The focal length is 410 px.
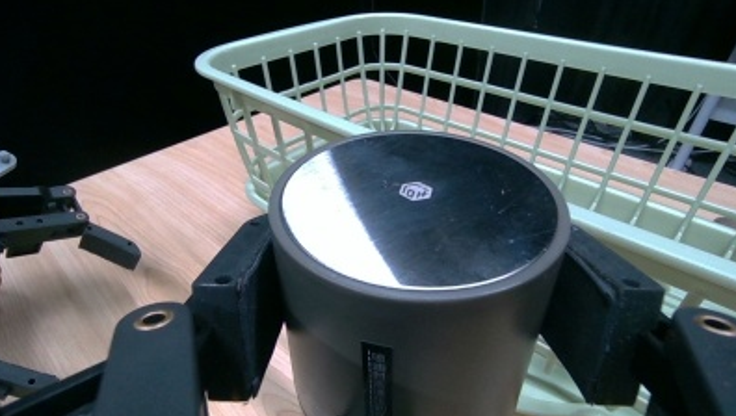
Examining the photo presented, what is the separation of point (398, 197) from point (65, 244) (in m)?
0.389

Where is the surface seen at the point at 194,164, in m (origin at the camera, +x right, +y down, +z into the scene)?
(-0.199, -0.050, 0.463)

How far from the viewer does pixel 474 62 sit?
1503 mm

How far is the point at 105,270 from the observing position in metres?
0.323

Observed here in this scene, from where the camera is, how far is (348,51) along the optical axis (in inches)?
59.15

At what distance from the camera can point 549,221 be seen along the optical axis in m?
0.064

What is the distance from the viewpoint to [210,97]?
1300 mm

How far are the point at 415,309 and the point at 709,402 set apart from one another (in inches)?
1.41

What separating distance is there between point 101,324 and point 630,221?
397mm

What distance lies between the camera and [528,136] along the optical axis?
505 mm

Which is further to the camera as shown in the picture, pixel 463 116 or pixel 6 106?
pixel 6 106

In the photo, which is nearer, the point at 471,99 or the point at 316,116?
the point at 316,116

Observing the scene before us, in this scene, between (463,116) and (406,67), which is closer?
(406,67)

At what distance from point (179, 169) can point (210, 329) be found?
1.424 feet

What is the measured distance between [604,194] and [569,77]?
1873 millimetres

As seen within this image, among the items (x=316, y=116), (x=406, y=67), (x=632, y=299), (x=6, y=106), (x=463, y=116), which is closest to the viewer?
(x=632, y=299)

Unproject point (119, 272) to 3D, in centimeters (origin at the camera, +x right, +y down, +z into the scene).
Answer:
(-19.8, 5.1, 32.2)

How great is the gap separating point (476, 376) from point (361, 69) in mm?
386

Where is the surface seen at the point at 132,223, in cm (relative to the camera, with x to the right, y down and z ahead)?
(-21.8, 1.5, 37.4)

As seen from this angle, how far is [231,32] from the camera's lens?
1.243m

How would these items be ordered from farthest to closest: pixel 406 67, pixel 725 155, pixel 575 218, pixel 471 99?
pixel 471 99 → pixel 406 67 → pixel 725 155 → pixel 575 218

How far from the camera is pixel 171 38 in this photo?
1.151 m

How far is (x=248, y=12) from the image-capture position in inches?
49.07
